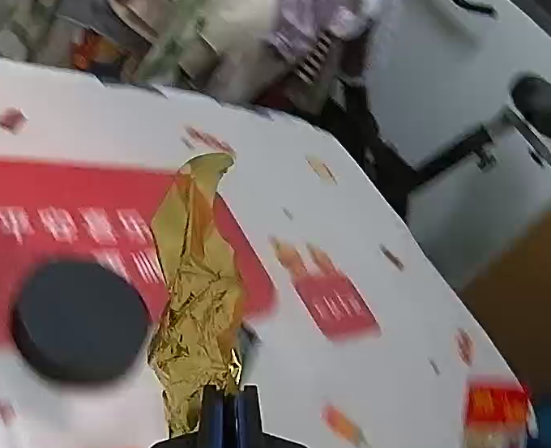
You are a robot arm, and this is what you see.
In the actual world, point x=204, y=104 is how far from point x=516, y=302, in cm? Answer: approx. 70.8 centimetres
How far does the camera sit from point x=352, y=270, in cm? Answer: approx. 56.0 centimetres
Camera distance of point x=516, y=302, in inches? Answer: approx. 36.0 inches
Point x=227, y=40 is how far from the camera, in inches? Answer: approx. 32.5 inches
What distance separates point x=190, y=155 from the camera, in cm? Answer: approx. 53.2 centimetres
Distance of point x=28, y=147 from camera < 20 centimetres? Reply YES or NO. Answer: NO
